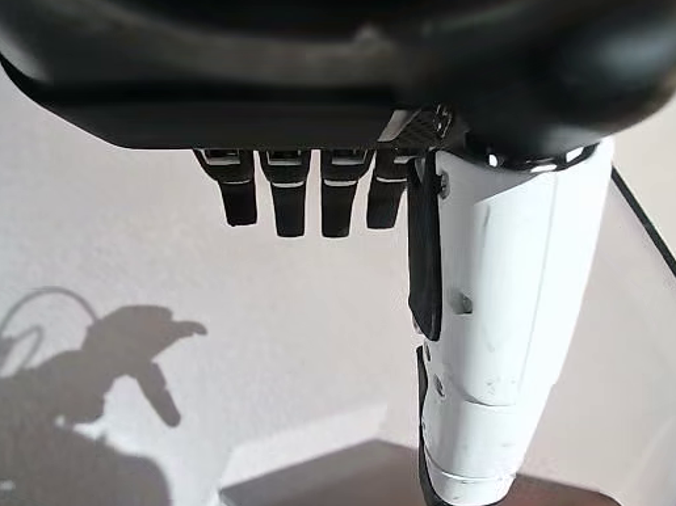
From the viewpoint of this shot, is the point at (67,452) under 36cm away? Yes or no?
no

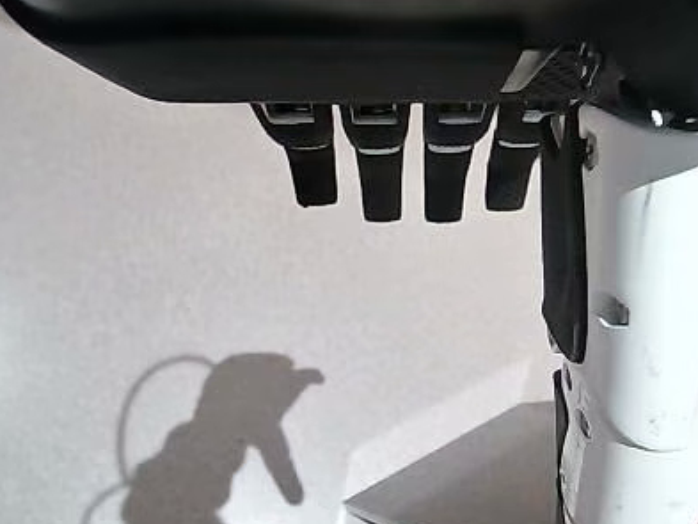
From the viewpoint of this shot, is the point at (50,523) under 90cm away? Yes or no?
yes

